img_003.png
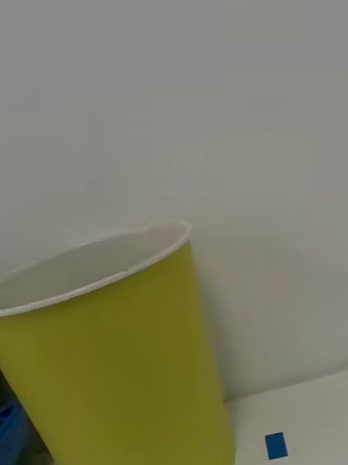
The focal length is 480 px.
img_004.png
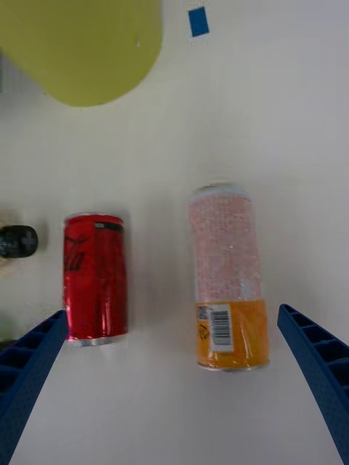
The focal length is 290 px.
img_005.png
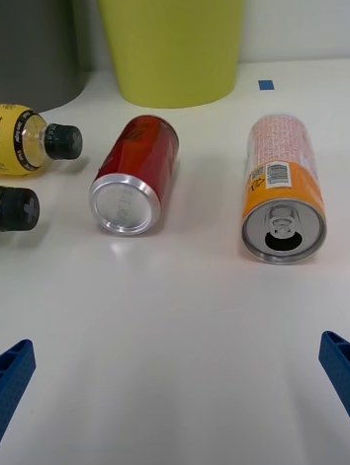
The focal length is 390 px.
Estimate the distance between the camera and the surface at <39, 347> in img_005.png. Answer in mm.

219 millimeters.

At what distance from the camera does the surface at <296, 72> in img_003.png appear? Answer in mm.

481 millimeters.

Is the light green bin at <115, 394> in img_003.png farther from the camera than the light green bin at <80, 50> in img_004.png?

Yes.

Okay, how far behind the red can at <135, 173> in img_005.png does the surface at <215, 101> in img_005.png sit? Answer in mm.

227 millimeters.

